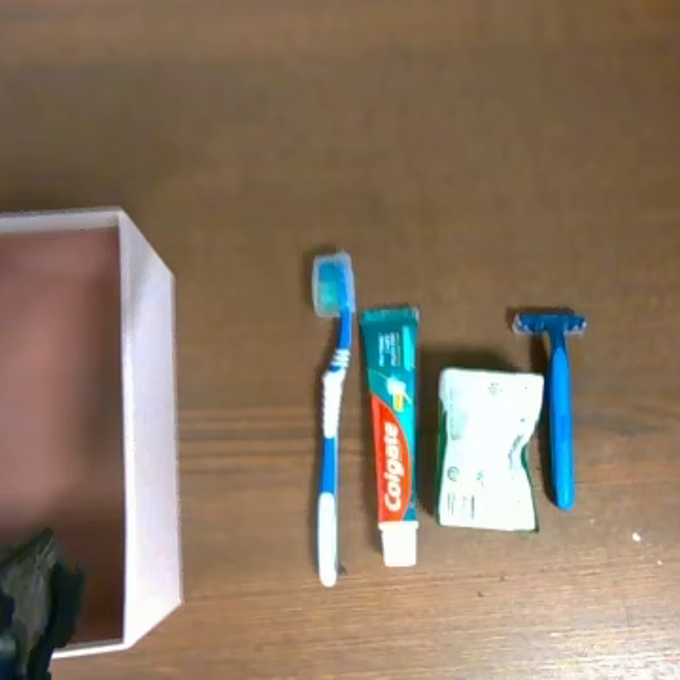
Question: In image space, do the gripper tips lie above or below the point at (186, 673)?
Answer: Above

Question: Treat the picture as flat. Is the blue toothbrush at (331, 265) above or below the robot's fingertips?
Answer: Above

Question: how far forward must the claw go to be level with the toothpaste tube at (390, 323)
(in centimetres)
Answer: 26.5 centimetres

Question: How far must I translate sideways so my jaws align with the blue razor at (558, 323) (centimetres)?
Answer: Right 11.9 centimetres

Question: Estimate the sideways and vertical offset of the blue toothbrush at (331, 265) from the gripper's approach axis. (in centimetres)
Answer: Left 1.8 centimetres, down 4.2 centimetres

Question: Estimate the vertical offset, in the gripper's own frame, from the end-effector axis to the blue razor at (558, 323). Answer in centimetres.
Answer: Down 7.4 centimetres

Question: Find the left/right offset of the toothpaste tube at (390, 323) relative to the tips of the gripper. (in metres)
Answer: Right 0.018 metres

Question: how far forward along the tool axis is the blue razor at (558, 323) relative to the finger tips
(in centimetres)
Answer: 26.7 centimetres

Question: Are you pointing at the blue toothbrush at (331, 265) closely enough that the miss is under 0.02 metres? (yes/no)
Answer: No

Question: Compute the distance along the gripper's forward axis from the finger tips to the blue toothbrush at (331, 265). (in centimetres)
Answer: 28.1 centimetres

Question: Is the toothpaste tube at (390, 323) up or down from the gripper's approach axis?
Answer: Down

